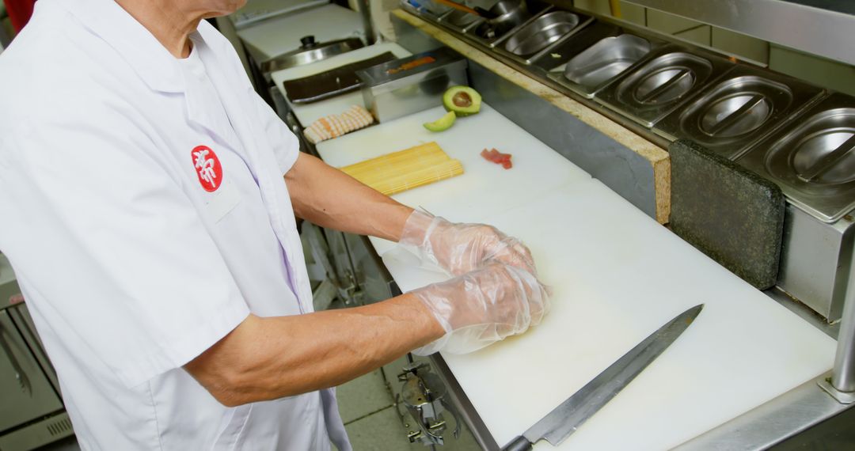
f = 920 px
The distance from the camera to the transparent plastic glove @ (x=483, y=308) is 40.7 inches.
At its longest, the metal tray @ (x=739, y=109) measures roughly 8.2 inches.
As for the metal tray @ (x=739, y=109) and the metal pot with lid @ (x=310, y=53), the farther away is the metal pot with lid.
